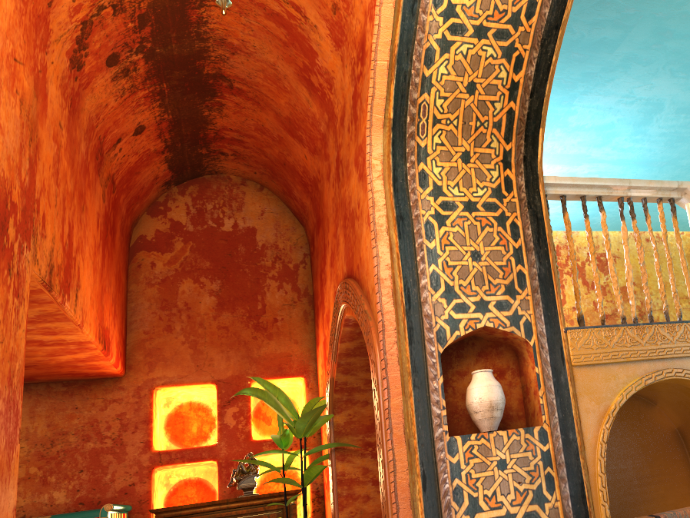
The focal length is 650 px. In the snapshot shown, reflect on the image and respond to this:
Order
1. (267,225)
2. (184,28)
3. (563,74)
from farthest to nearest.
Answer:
(267,225) > (184,28) > (563,74)

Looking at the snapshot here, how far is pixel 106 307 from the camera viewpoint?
22.9 feet

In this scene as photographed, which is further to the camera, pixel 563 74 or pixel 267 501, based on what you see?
pixel 267 501

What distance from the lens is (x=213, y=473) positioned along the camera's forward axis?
27.7 feet

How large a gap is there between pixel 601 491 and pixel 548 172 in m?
4.52

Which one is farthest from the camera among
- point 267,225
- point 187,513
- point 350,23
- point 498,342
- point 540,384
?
point 267,225

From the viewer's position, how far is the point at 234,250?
8652mm

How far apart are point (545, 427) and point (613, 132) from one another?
3.99 m

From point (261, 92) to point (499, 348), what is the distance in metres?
4.06

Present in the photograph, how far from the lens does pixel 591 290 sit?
9133mm

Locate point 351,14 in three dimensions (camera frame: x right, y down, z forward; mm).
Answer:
(41, -1778, 5055)

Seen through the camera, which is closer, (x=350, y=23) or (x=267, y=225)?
(x=350, y=23)

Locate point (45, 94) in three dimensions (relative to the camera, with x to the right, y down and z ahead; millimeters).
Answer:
(-1958, -1083, 5101)

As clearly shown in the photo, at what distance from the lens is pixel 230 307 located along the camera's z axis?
8394mm

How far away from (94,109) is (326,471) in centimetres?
424

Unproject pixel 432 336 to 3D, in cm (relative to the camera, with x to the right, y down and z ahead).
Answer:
(54, 47, 398)

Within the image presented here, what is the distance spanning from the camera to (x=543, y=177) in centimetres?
450

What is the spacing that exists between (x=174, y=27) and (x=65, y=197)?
5.88ft

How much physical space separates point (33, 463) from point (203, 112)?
158 inches

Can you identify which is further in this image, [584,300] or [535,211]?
[584,300]

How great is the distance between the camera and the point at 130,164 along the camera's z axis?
7.56 m

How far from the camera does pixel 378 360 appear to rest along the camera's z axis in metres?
4.38

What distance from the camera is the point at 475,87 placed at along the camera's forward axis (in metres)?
4.31
